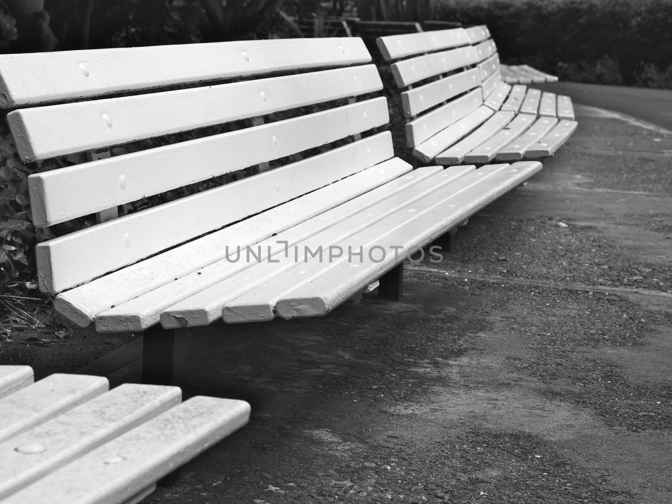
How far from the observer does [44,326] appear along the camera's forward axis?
3.19 meters

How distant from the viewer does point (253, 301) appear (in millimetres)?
2054

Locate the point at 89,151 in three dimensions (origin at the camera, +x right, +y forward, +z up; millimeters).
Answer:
(-615, 2308, 251)

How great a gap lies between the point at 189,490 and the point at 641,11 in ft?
52.4

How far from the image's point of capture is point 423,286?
12.6ft

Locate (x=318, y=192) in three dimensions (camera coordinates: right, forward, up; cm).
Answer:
(-6, 343, 22)

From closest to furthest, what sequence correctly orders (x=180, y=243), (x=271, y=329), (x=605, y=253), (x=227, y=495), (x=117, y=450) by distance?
(x=117, y=450) → (x=227, y=495) → (x=180, y=243) → (x=271, y=329) → (x=605, y=253)

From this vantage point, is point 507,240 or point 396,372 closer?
point 396,372

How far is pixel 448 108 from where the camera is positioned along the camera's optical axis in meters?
5.32

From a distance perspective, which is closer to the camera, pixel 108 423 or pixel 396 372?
pixel 108 423

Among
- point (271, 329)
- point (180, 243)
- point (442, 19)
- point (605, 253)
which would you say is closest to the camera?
point (180, 243)

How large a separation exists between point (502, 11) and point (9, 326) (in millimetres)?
16307

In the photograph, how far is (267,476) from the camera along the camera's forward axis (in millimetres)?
2193

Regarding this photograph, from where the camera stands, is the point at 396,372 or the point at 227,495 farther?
the point at 396,372

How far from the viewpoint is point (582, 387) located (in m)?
2.81

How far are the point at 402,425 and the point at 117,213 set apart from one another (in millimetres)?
940

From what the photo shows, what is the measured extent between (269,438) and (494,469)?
0.58 m

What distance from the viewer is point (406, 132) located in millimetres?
4408

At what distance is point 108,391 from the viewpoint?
1.61 m

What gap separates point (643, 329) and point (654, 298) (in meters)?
0.41

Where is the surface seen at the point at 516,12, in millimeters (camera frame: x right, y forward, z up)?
(3473, 17810, 4600)

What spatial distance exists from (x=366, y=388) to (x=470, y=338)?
2.02ft

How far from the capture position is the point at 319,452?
233 cm
